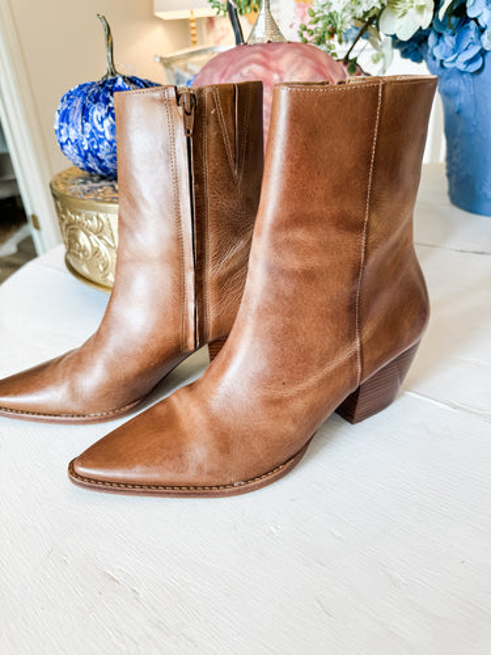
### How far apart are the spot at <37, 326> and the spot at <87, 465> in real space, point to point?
Roughly 22.4 centimetres.

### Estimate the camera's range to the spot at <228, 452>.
Around 40.0 centimetres.

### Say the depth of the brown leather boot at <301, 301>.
That's 39.4 centimetres.

